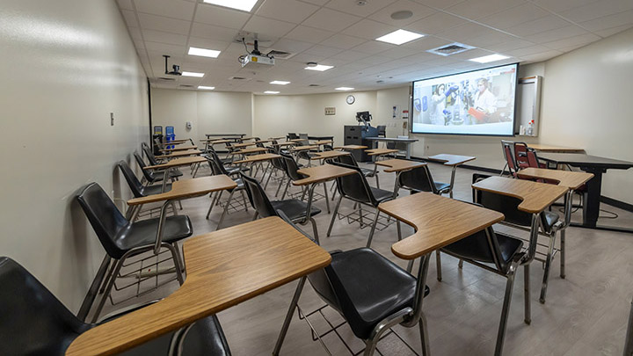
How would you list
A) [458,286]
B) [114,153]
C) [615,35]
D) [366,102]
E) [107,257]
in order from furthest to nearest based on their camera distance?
[366,102]
[615,35]
[114,153]
[107,257]
[458,286]

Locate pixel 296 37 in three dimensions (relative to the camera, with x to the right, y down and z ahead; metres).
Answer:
(-0.32, -2.31, 4.56)

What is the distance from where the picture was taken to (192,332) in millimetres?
1051

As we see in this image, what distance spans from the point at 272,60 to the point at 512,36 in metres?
3.95

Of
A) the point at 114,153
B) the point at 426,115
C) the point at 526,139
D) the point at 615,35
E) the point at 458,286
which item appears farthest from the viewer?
the point at 426,115

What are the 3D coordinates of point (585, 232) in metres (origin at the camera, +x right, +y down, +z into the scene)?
(3.07, 0.62, 3.16)

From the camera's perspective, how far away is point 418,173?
327cm

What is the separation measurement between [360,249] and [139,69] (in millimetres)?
6566

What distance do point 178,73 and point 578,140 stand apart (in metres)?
8.06

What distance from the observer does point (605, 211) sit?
401 centimetres

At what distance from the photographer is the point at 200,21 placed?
3877 millimetres

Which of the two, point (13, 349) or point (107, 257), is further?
point (107, 257)

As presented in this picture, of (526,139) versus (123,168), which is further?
(526,139)

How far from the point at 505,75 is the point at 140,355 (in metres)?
7.98

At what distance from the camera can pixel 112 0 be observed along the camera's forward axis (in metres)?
3.16

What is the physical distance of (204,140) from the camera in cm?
1098

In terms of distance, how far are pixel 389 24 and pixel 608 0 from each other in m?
2.46

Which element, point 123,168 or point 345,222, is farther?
point 345,222

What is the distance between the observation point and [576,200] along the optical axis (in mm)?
4512

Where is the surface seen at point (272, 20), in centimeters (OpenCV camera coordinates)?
(-60, -217, 384)

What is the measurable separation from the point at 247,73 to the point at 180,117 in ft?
16.2

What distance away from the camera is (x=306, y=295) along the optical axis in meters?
2.03

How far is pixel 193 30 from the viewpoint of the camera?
424 centimetres
